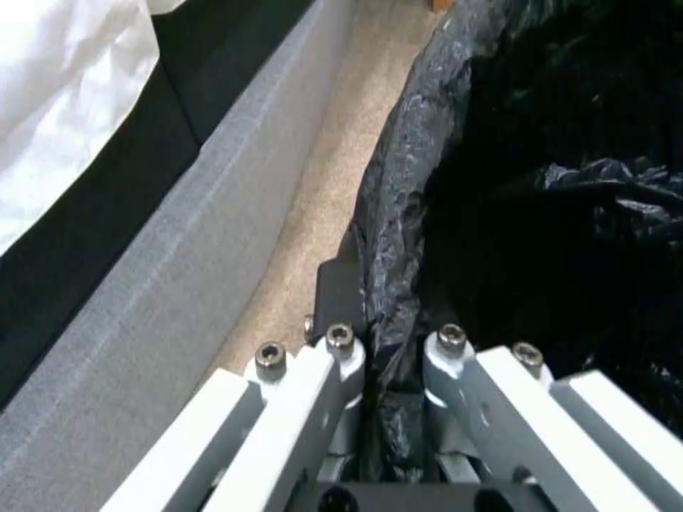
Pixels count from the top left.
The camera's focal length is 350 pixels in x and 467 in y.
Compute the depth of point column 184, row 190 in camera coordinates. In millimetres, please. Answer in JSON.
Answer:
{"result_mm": 396}
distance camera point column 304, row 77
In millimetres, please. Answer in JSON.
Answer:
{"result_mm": 575}
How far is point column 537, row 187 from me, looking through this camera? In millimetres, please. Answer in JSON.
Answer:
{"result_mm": 173}
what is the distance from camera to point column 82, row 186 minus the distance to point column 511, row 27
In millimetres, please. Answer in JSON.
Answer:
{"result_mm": 179}
